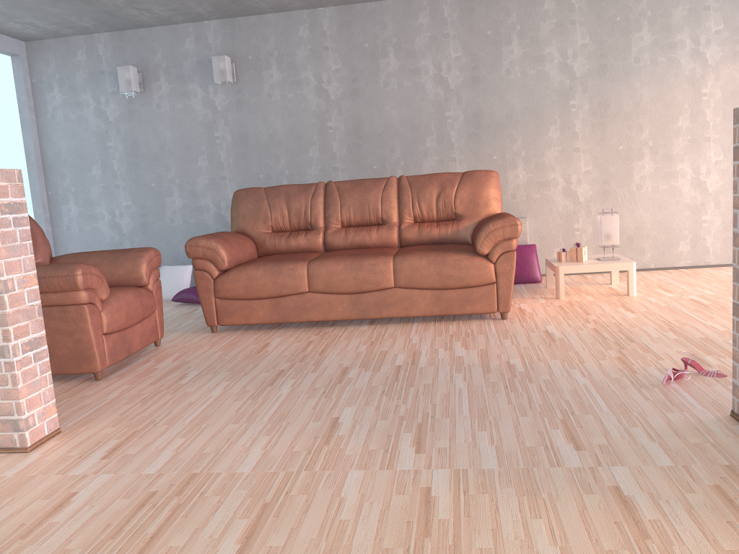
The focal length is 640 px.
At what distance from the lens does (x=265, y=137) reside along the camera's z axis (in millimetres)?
5802

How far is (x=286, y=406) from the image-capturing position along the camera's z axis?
2706mm

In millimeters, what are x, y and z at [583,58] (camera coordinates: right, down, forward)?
(1794, -1837, 5366)

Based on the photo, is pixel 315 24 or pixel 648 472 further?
pixel 315 24

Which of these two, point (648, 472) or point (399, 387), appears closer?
point (648, 472)

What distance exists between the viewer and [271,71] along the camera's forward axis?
571cm

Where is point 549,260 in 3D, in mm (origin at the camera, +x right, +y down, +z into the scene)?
(1370, -124, 4868)

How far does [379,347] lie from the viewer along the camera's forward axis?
3589 millimetres

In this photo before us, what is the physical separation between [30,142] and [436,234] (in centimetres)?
403

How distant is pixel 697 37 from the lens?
5233mm

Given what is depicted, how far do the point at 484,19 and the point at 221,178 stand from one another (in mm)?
2704

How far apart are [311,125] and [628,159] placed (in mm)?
2758

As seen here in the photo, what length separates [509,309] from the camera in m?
4.01

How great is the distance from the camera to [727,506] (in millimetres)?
1661

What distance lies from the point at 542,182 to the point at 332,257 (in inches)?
91.4

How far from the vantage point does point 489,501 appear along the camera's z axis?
178cm

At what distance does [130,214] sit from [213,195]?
84 centimetres

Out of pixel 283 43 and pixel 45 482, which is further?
pixel 283 43

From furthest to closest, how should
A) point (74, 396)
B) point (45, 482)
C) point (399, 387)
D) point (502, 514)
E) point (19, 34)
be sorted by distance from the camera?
point (19, 34), point (74, 396), point (399, 387), point (45, 482), point (502, 514)

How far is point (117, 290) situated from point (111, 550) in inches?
85.1

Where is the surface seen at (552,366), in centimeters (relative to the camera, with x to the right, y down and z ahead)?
(86, 42, 300)

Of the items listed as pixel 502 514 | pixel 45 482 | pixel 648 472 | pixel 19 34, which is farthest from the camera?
pixel 19 34

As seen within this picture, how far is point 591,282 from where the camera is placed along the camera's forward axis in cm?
517
